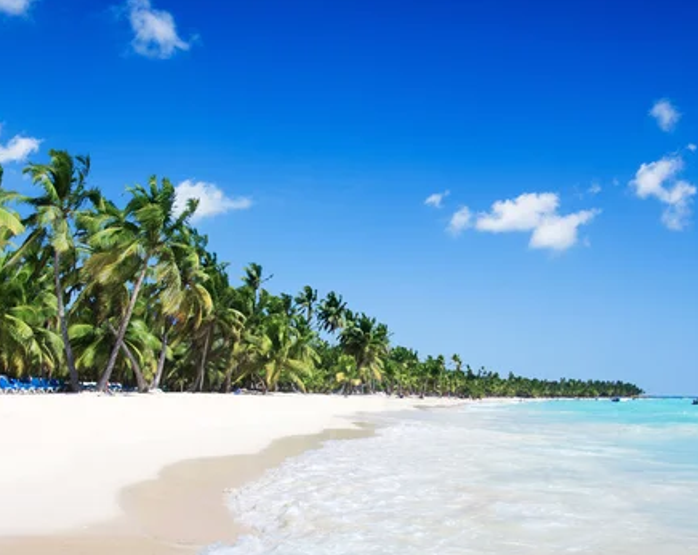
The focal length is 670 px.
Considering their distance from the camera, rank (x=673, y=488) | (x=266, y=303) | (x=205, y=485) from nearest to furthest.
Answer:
(x=205, y=485)
(x=673, y=488)
(x=266, y=303)

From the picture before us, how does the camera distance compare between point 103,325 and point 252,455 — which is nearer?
point 252,455

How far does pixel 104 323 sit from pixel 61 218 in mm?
10758

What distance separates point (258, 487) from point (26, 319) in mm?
23525

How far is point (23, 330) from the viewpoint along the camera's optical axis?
93.6ft

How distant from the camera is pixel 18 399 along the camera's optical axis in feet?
60.4

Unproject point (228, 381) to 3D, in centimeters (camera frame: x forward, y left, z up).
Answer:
(4971, 904, -775)

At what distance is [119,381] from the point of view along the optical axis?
160ft

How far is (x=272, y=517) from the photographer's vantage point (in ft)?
27.1

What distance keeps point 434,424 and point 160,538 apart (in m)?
26.7

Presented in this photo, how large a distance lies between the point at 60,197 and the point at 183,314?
29.1 ft

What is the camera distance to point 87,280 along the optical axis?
30980 mm

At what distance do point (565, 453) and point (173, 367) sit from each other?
3760cm

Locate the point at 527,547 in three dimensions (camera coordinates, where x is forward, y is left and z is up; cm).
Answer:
(736, -190, -290)

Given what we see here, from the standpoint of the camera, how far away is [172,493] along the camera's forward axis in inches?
377

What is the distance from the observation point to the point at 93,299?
35595 mm

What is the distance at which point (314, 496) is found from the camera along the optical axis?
9.76 metres

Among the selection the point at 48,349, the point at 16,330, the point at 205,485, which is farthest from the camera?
the point at 48,349

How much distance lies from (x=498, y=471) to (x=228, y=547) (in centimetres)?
828

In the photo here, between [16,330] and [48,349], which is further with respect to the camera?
[48,349]

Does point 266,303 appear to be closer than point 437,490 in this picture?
No

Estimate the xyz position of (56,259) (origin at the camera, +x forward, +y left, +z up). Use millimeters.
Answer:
(26924, 11990, 715)

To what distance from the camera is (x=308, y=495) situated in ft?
32.4
